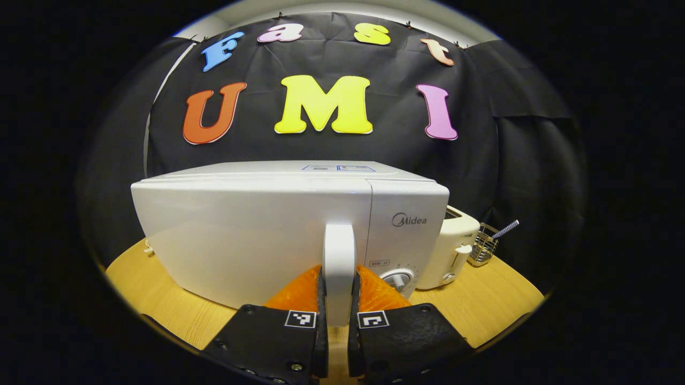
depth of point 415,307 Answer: 6.3 centimeters or so.
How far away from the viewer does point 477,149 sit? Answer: Approximately 55.9 centimeters.
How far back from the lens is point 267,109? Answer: Depth: 48.8 centimeters.
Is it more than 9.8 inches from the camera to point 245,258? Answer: No.
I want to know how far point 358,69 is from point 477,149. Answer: About 63.6 centimeters apart.
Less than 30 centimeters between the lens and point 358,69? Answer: No.
